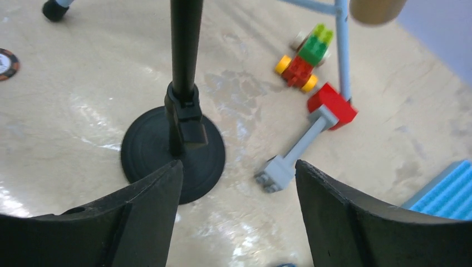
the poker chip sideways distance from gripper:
left by 24.0 centimeters
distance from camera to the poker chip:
25.6 centimeters
